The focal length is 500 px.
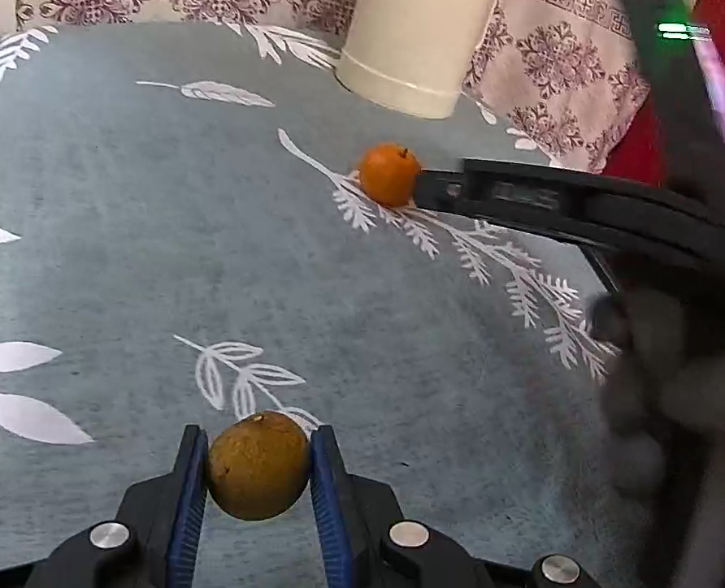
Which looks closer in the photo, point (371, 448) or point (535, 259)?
point (371, 448)

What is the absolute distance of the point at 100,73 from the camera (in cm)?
34.5

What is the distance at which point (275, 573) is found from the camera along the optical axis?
138 mm

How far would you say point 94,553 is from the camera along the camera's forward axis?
0.201ft

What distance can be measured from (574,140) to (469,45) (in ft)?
1.939

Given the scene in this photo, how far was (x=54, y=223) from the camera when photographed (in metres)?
0.216

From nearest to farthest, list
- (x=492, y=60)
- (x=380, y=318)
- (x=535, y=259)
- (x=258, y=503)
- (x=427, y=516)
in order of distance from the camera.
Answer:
(x=258, y=503) < (x=427, y=516) < (x=380, y=318) < (x=535, y=259) < (x=492, y=60)

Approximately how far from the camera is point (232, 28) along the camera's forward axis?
47.9cm

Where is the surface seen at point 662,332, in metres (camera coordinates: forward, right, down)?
(0.152, 0.106, 0.012)

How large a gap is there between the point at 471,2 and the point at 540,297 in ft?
0.911

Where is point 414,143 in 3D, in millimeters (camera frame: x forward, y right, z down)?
(391, 45, -121)

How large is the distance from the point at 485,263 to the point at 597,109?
2.621ft

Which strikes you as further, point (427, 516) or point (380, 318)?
point (380, 318)

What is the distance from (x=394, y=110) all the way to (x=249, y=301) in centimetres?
29.0

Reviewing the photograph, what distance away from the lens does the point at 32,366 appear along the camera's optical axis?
0.159 metres

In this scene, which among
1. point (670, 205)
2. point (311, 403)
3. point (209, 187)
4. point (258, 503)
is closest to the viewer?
point (258, 503)

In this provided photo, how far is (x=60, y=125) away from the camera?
0.913ft

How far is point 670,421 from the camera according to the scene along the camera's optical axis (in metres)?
0.147

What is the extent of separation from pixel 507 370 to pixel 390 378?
65mm

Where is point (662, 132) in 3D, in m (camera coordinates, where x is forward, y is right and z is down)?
(0.132, 0.098, -0.050)

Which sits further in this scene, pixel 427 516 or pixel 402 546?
pixel 427 516

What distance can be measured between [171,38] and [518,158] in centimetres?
35.4

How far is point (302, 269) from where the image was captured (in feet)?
0.803
